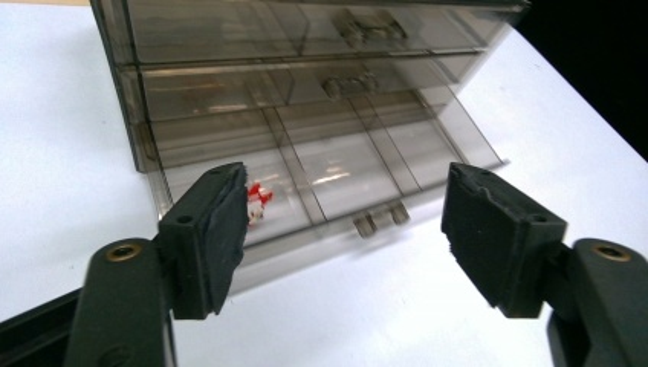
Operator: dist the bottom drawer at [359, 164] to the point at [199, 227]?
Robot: 16.8 cm
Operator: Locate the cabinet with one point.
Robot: [306, 46]
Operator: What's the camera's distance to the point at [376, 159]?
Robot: 23.6 cm
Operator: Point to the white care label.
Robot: This image doesn't seem to have a white care label in it.
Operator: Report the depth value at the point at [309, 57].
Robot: 16.2 cm
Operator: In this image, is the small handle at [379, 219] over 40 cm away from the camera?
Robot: nope
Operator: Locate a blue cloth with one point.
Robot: I can't spot any blue cloth.
